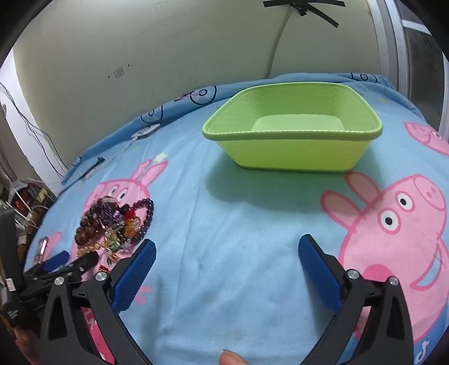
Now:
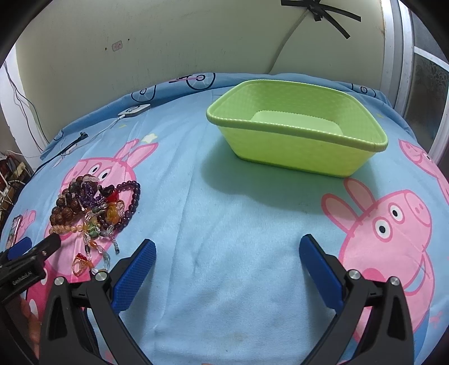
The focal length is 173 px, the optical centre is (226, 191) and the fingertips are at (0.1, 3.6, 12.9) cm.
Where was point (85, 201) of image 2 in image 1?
[105, 220]
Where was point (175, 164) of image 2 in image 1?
[183, 179]
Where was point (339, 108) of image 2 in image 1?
[337, 101]
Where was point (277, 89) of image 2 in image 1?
[273, 92]
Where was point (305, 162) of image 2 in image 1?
[301, 163]
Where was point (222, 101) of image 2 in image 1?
[217, 116]
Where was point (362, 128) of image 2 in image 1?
[359, 118]
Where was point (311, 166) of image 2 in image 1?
[309, 165]
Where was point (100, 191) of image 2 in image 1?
[118, 210]
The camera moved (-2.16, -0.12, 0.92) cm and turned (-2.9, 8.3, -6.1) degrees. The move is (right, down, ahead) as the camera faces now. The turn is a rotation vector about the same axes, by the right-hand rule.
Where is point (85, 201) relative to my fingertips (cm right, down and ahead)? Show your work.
In image 1: (105, 220)
Lens distortion: too large to triangulate
Depth by eye ≈ 14.5 cm
Right of the camera ≈ -15.6 cm
Down from the camera ≈ 1.1 cm
Offset = (right, down, depth) - fingertips = (-15.6, 1.1, 14.5) - (0.1, 3.6, 12.9) = (-15.7, -2.5, 1.6) cm
If I closed now, would that point be between the fingertips? no
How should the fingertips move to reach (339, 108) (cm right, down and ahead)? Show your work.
In image 1: (337, 101)
Lens distortion: significant, but it mostly cancels in the depth
Corrected for the turn = (337, 101) rotated by (2.9, -8.3, 6.1) degrees = (315, 108)
Shift in x = 315 - 339 = -24 px
Pixels from centre = 315 - 226 = 89 px
Depth = (focal length × move right - pixels from centre × move ahead) / shift = (173 × (-2.16) - 89 × 0.92) / (-24) = (-373.68 - 81.88) / (-24) = -455.56 / (-24) = 19.0 cm
Right of the camera ≈ 16.5 cm
Down from the camera ≈ -12.1 cm
Offset = (right, down, depth) - fingertips = (16.5, -12.1, 19.0) - (0.1, 3.6, 12.9) = (16.4, -15.7, 6.1) cm
If I closed now, would that point be between the fingertips? no
